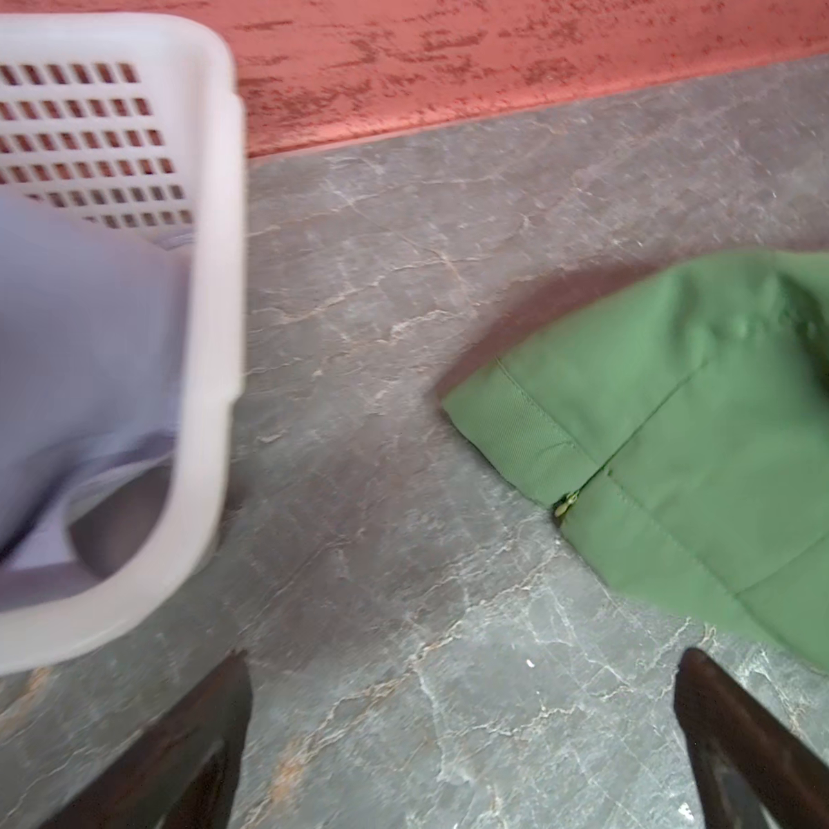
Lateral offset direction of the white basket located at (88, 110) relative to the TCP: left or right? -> Hmm, left.
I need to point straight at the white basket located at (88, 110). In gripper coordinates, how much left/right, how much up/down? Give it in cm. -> It's 19.0cm left and 10.9cm up.
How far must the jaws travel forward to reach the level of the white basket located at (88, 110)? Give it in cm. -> 21.2cm in the pointing direction.
